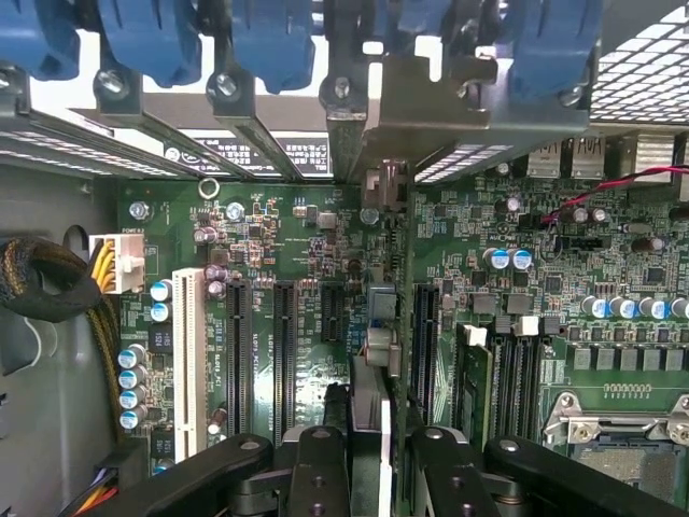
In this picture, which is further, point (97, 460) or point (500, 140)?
point (97, 460)

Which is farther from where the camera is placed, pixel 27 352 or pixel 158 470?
pixel 158 470

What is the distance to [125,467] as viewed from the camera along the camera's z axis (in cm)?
17.5

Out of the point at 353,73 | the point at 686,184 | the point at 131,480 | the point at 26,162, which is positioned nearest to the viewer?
the point at 353,73

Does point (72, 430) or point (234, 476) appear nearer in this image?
point (234, 476)

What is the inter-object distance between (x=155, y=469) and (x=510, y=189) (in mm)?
201

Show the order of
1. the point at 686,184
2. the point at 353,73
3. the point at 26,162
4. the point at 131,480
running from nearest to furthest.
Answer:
the point at 353,73, the point at 26,162, the point at 686,184, the point at 131,480

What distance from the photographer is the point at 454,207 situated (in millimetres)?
186

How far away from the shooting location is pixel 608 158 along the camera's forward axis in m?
0.17

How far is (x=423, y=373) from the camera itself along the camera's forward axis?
18.4cm

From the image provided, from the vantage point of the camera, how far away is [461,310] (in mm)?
189

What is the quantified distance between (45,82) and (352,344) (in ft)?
0.48

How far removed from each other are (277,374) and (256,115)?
13.4cm

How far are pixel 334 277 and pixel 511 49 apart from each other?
132 millimetres

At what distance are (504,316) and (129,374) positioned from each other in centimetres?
16.1

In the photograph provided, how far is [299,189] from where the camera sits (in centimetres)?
18.5

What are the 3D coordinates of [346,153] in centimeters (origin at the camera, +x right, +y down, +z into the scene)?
(0.1, -3.0, 11.4)

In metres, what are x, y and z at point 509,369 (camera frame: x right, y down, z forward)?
(0.074, 0.048, 0.189)

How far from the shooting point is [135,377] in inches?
7.17

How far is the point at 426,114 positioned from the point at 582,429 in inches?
7.05

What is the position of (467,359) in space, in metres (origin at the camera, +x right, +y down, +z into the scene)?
(0.053, 0.041, 0.182)

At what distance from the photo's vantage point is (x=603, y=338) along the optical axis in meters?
0.19

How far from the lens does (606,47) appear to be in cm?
8.6
